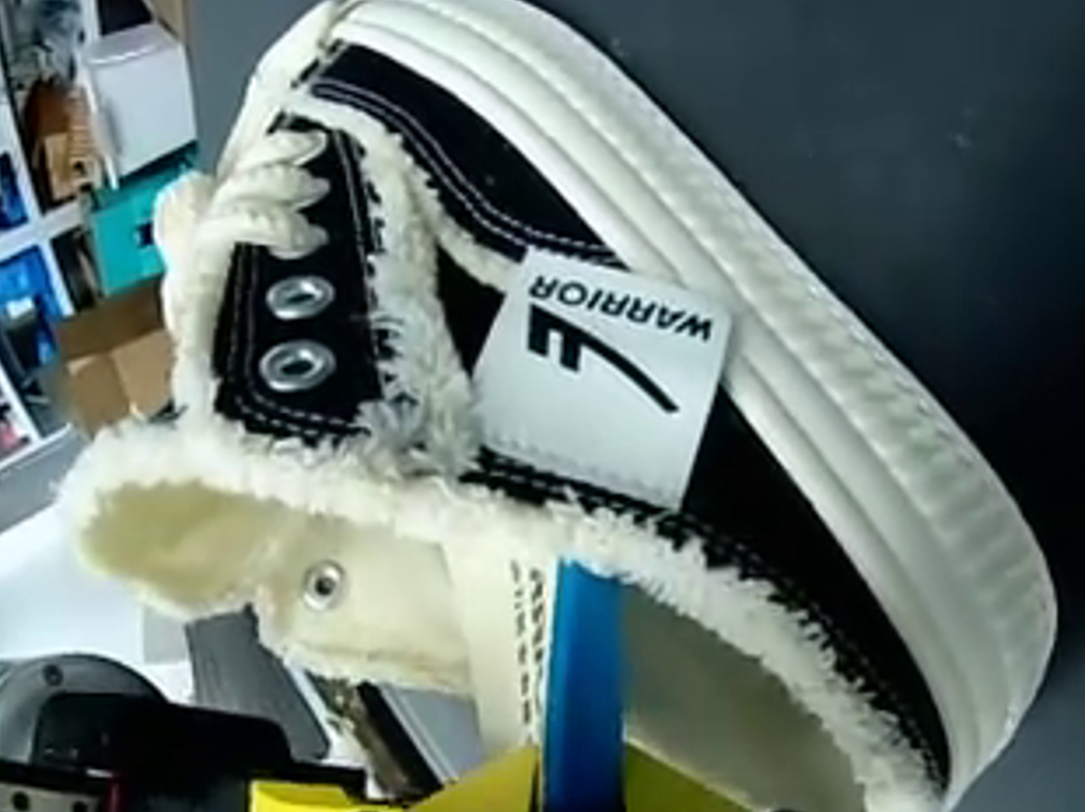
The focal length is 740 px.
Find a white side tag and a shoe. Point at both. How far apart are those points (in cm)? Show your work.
White side tag: at (603, 362), depth ≈ 10.5 cm
Shoe: at (463, 274), depth ≈ 12.0 cm
Gap in the image plane ≈ 2.8 cm
Depth gap = 12.0 - 10.5 = 1.5 cm
Total distance = sqrt(gap in the image plane^2 + depth gap^2) = sqrt(2.8^2 + 1.5^2) = 3.2 cm
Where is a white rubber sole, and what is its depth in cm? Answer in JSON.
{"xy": [869, 446], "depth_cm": 10.1}
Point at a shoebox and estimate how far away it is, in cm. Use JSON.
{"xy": [113, 344], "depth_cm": 165.7}
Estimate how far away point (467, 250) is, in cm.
12.2
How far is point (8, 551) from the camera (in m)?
2.54
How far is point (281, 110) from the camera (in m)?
0.15
